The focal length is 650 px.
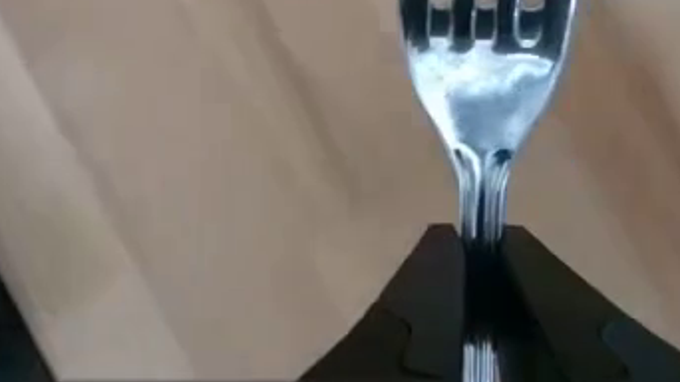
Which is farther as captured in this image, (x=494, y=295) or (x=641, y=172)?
(x=641, y=172)

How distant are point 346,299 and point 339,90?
0.163ft

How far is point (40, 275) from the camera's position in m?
0.19

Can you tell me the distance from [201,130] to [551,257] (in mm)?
101

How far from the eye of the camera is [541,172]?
0.442 feet

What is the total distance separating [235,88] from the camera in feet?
0.52

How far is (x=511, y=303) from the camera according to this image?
0.08 meters

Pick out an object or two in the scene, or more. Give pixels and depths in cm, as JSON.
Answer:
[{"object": "fork", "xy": [484, 16], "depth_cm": 9.4}]

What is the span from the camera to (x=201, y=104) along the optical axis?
0.16m

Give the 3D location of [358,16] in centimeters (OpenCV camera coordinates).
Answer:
(0.4, -3.9, 14.4)

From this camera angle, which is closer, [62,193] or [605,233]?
[605,233]

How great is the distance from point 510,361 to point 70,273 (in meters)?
0.14

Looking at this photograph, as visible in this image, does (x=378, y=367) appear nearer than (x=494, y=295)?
Yes

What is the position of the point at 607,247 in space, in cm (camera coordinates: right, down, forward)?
(5.7, 1.2, 13.2)

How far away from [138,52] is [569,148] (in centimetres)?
10.8

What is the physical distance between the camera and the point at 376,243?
0.497ft

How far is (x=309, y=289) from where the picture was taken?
0.16 m

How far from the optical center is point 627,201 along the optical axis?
0.424 ft
